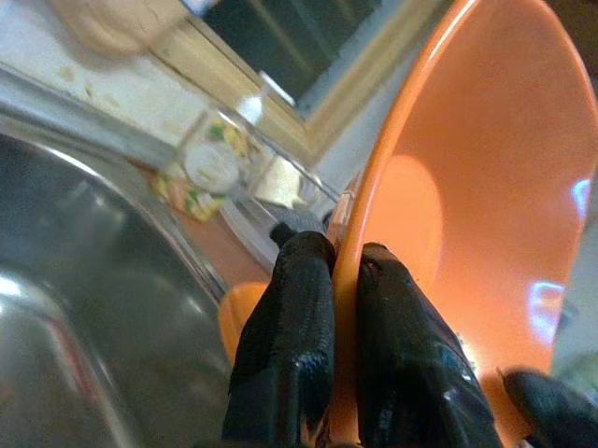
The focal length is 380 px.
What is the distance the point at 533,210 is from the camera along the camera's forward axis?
0.190 meters

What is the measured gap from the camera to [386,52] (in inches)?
29.42

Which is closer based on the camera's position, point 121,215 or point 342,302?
point 342,302

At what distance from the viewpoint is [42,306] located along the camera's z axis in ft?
1.207

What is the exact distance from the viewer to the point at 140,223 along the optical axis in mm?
362

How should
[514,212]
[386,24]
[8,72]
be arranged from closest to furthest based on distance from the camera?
[514,212]
[8,72]
[386,24]

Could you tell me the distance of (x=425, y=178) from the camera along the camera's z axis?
0.159 metres

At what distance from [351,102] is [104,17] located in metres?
0.505

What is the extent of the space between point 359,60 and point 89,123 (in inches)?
20.87

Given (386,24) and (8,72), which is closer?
(8,72)

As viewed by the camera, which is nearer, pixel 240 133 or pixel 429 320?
pixel 429 320

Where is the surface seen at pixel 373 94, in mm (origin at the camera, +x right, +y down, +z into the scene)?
(146, -266, 769)

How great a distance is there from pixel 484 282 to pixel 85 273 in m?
0.351

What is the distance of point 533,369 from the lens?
7.68 inches

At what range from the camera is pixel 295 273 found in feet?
0.237

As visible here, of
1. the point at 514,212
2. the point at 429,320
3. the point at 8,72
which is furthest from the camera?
the point at 8,72

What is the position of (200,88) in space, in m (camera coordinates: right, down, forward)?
(-0.137, -0.186, 0.511)

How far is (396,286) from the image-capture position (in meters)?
0.071

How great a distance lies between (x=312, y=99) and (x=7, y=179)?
1.826 ft

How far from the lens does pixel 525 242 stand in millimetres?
196

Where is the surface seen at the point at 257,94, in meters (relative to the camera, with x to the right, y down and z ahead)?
(-0.050, -0.148, 0.429)

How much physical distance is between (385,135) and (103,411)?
37.5cm

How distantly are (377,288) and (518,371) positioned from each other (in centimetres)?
16.5
